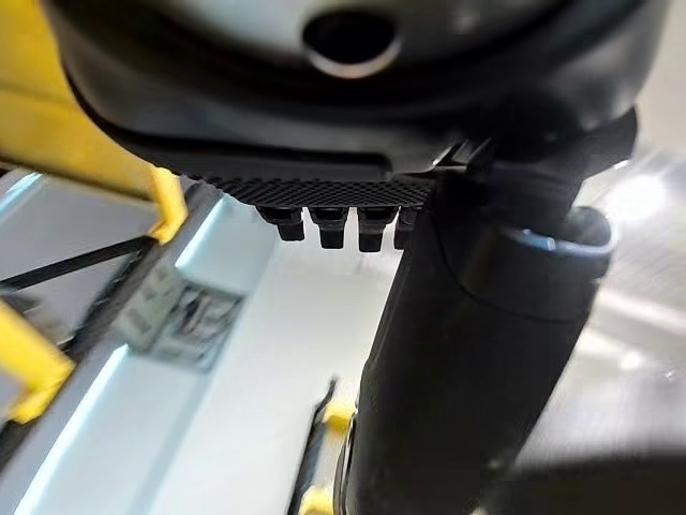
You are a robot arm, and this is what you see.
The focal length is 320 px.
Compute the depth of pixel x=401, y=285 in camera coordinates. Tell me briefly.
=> 7.9 cm from the camera.
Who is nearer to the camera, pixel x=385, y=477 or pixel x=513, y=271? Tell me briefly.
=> It looks like pixel x=513, y=271 is nearer.
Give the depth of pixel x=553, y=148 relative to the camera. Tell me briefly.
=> Pixel x=553, y=148 sits about 5.5 cm away.
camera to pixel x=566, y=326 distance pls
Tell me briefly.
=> That's 6.5 cm.
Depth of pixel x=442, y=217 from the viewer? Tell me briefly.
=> Roughly 6.7 cm.
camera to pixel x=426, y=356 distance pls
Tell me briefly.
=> 7.5 cm.
